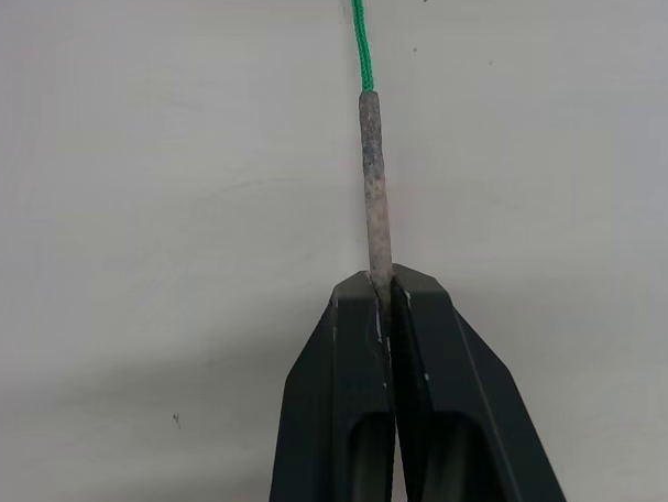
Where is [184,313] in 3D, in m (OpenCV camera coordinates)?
(-0.034, 0.014, 0.099)

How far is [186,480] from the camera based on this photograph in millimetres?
89

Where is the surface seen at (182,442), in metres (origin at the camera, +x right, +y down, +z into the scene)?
(-0.032, 0.040, 0.091)

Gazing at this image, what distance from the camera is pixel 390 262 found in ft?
0.312

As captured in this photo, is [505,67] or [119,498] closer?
[119,498]

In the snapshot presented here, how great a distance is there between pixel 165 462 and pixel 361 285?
0.056m

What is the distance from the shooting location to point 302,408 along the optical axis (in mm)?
63

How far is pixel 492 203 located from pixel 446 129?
0.022 metres

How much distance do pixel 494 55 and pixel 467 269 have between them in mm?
63

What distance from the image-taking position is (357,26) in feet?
0.380

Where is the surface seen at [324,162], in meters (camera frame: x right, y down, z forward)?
(-0.002, -0.022, 0.107)

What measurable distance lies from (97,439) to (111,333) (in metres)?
0.023

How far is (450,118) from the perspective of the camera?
0.112 m

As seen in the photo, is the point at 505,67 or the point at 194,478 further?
the point at 505,67

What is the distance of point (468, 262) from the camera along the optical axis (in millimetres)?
104

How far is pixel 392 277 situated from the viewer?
9.1cm

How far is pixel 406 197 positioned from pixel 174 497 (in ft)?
0.273

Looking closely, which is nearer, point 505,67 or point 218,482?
point 218,482

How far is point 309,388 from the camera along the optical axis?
0.214 feet

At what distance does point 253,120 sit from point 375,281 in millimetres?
52

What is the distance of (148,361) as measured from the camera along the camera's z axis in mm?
96
